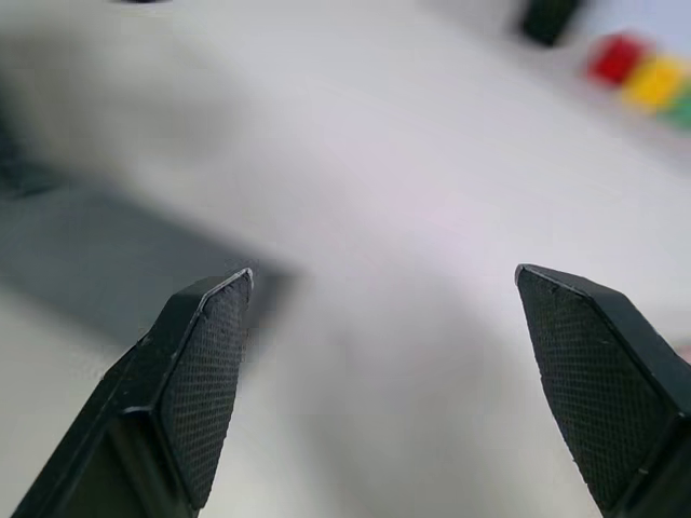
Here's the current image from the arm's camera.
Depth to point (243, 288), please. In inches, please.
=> Roughly 3.7 in.
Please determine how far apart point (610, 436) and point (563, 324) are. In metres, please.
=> Close to 0.021 m.
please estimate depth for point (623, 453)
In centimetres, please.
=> Around 6.4 cm.
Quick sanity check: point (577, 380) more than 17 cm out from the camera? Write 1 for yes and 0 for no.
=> 0
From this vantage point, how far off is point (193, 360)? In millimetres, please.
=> The depth is 68 mm.
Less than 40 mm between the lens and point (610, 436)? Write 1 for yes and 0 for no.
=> 0
